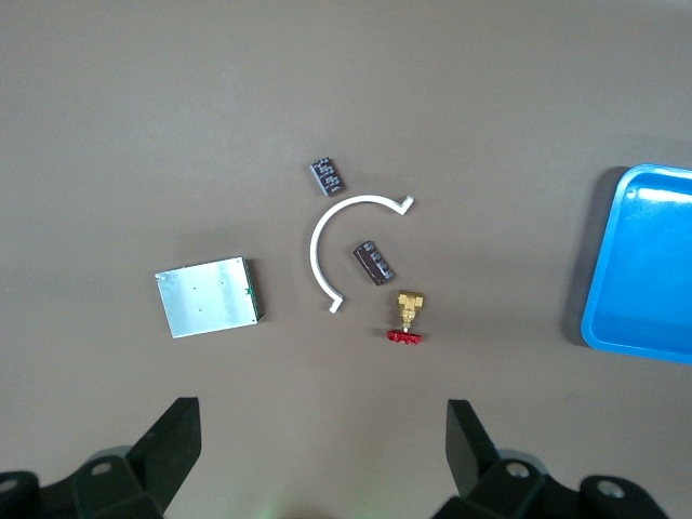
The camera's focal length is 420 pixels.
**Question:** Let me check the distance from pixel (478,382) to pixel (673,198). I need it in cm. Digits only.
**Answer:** 37.9

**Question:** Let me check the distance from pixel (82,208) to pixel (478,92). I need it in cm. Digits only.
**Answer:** 59.6

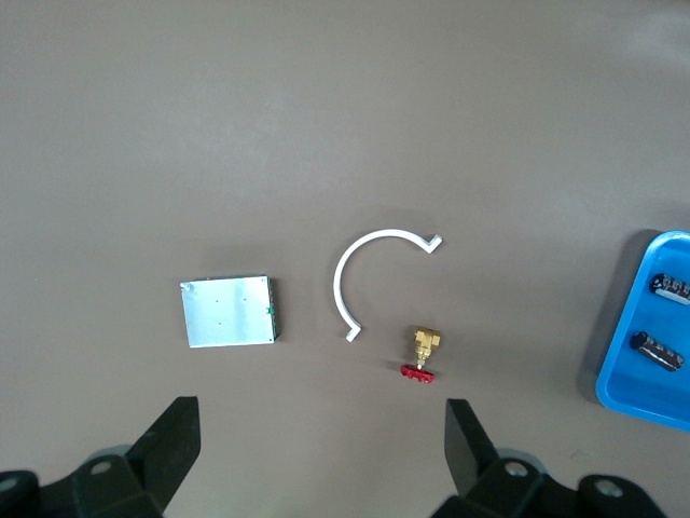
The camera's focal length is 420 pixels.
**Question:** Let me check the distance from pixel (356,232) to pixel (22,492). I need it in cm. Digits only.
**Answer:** 53.4

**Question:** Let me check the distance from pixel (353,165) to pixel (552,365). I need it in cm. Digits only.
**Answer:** 41.6

